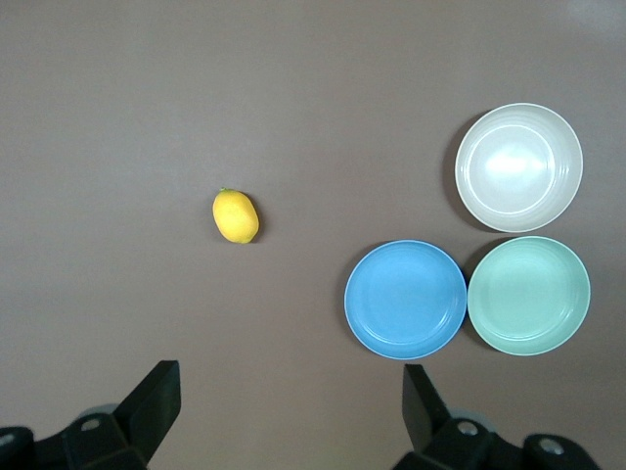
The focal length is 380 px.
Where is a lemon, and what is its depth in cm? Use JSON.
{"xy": [236, 215], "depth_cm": 56.8}
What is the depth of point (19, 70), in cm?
59.7
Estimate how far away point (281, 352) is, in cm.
64.2
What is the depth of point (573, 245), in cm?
61.5
